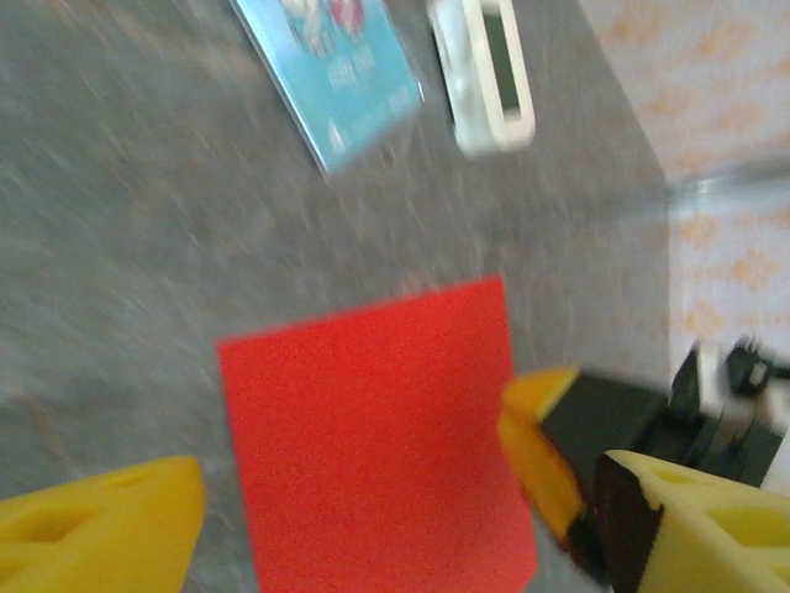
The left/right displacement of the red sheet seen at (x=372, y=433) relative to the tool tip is 1 cm left.
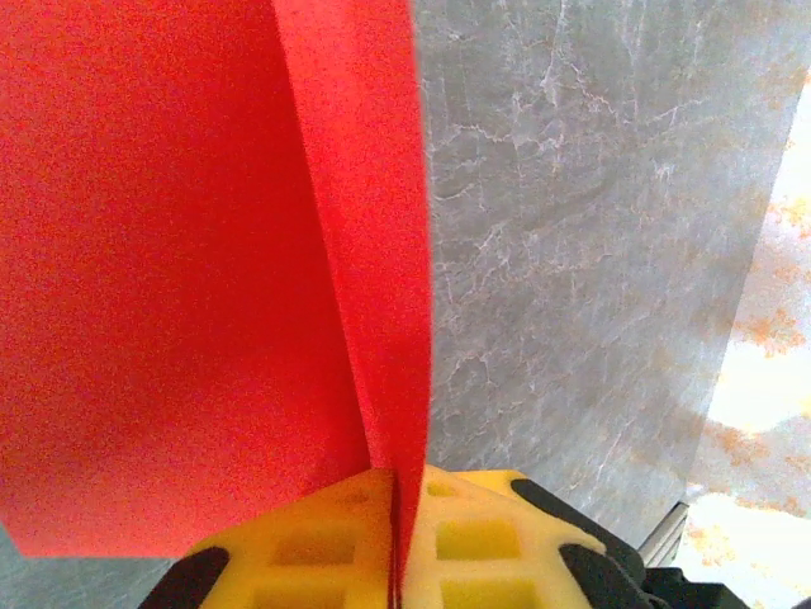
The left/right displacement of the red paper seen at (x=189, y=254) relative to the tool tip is 4 cm left.
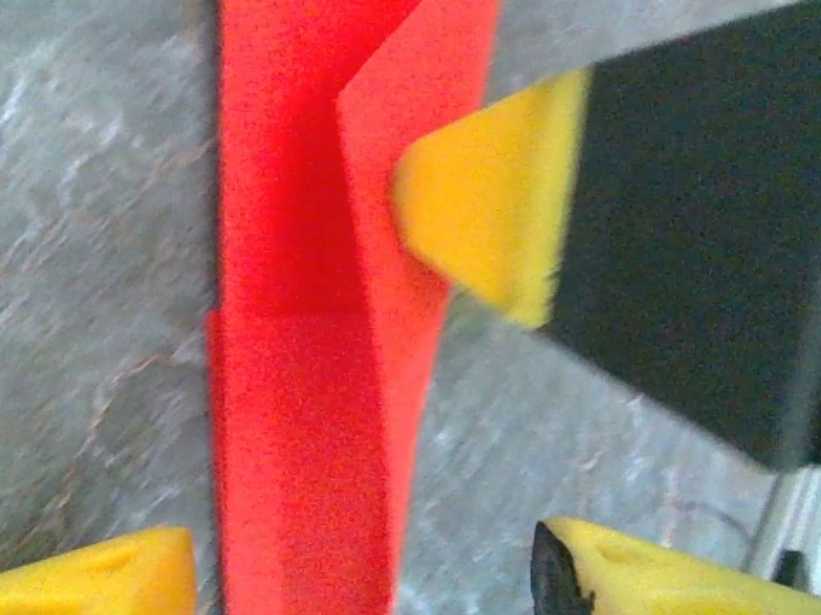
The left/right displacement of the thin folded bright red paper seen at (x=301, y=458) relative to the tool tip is 1 cm left.
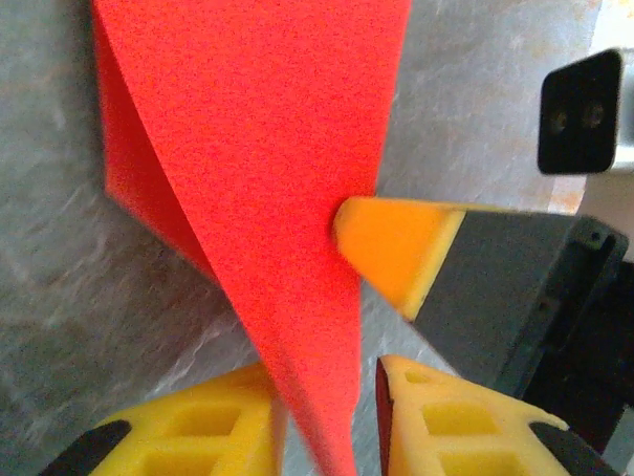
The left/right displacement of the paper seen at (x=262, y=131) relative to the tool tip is 2 cm left.
